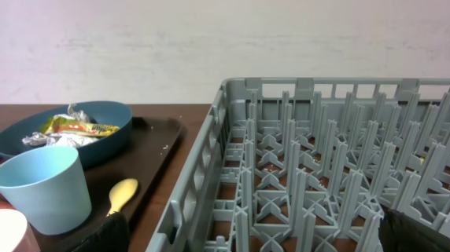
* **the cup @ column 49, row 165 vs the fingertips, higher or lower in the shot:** higher
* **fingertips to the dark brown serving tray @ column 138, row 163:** 0.362 meters
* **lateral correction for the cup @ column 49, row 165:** left
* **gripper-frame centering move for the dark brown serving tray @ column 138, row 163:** 0.180 meters to the left, then 0.133 meters down
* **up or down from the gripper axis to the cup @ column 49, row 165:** down
